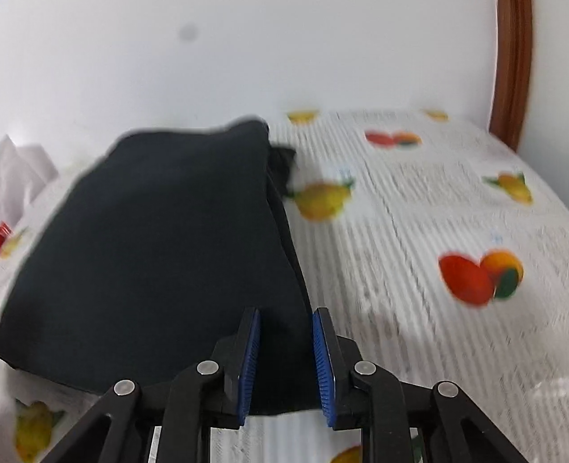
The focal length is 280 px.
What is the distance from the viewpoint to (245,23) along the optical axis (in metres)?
0.344

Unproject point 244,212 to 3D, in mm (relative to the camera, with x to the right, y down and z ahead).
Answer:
(-24, -11, 162)

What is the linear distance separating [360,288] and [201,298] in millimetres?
109

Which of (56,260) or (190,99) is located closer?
(56,260)

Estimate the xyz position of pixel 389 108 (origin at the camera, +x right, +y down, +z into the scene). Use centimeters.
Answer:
(18.9, -22.5, 44.2)

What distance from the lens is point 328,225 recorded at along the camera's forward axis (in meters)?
0.235

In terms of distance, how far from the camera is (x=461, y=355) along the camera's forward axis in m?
0.136

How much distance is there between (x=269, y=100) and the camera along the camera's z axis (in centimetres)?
43.8

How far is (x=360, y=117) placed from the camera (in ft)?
1.357

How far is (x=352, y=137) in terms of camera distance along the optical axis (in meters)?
0.359

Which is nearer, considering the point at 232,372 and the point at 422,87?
the point at 232,372

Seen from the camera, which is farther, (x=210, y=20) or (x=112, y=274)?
(x=210, y=20)

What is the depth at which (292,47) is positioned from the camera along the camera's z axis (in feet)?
1.233

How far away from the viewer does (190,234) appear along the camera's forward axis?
15.4 centimetres

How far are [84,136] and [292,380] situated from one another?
605 millimetres

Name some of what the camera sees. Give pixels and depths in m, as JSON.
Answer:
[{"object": "tablecloth", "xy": [458, 254], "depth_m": 0.192}]

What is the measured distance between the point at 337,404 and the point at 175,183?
173mm

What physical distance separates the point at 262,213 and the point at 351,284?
0.082m
